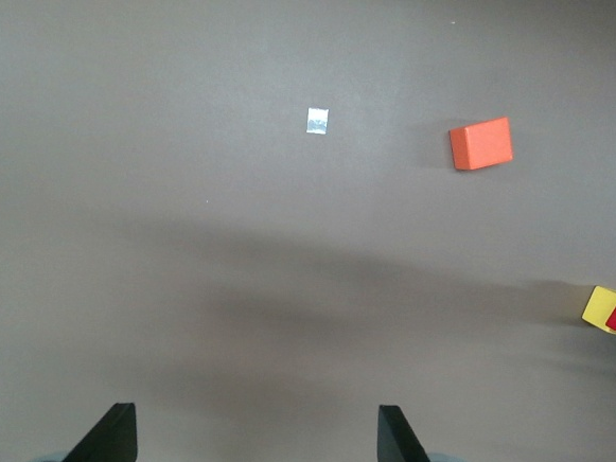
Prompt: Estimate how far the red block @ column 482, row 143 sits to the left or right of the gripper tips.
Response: The side-to-side move that centers the gripper on the red block @ column 482, row 143 is 233 mm right.

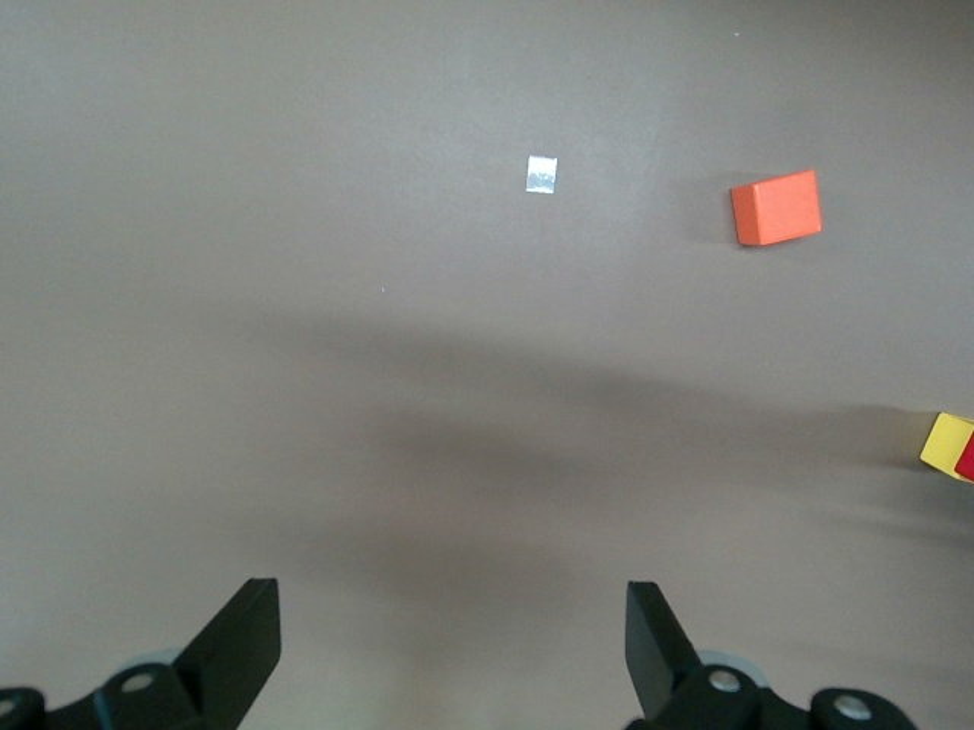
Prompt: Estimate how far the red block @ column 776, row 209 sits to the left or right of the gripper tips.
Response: The side-to-side move that centers the gripper on the red block @ column 776, row 209 is 234 mm right.

